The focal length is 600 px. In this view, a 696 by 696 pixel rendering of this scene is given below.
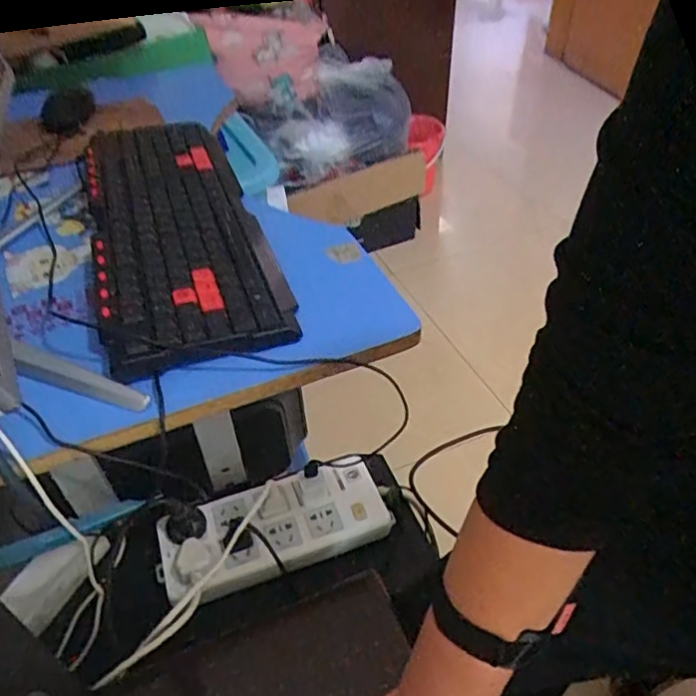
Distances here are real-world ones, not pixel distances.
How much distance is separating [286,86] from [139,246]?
109.7cm

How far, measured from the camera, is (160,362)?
1.441 ft

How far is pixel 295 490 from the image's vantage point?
2.060 ft

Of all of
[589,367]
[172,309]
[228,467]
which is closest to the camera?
[589,367]

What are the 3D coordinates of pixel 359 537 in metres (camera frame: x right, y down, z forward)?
(0.012, 0.191, 0.599)

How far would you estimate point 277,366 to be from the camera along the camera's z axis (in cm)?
45.3

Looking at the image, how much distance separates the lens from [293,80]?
4.823ft

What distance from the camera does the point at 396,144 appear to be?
1.572 metres

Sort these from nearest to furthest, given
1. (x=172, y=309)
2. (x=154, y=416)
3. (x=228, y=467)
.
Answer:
(x=154, y=416)
(x=172, y=309)
(x=228, y=467)

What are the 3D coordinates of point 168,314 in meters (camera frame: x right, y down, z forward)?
(-0.140, -0.026, 0.464)

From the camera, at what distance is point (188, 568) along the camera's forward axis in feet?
1.789

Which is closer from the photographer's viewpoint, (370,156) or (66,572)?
(66,572)

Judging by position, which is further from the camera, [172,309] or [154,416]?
[172,309]

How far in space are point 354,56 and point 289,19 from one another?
0.721 feet

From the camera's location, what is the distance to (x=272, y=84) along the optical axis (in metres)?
1.457

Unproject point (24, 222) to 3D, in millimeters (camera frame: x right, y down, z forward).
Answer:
(-340, -131, 626)

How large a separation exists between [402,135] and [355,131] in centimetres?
17.9

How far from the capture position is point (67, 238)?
23.49 inches

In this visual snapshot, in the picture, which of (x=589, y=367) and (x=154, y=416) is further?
(x=154, y=416)

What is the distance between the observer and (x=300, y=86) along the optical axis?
58.84 inches

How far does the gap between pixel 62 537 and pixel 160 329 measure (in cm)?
16.3

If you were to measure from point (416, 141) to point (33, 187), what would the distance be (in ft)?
4.186

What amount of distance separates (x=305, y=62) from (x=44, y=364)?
1286mm
